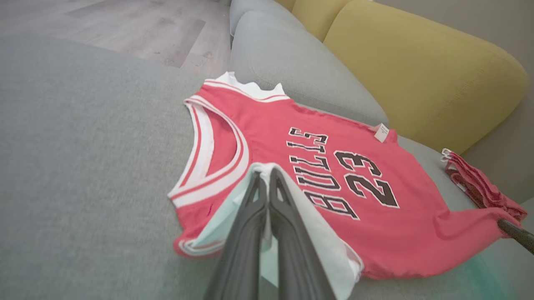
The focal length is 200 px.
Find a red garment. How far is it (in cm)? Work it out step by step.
Pixel: (468, 176)
Edges: (473, 200), (490, 181)
Size in the image = √((490 - 473)² + (200 - 181)²) = 25 px
Physical size ≈ 5.0 cm
Depth = focal length · physical size / size in the image = 200 · 5.0 / 25 = 40.0 cm
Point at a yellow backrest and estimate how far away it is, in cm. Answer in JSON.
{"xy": [445, 82], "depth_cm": 62.9}
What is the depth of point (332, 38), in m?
1.369
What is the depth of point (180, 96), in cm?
28.4
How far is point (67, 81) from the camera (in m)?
0.231
